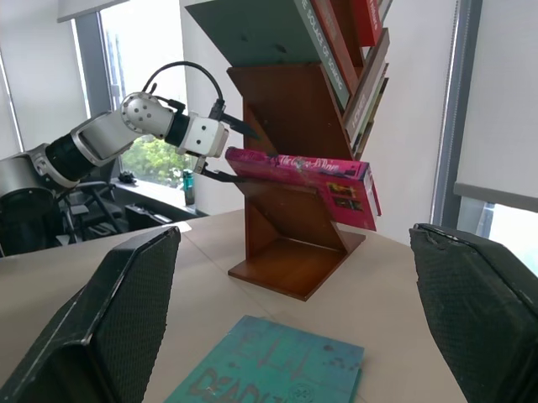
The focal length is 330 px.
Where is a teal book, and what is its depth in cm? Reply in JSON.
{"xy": [266, 361], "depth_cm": 36.2}
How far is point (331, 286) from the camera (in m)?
0.55
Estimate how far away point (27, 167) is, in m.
0.46
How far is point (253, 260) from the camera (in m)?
0.62
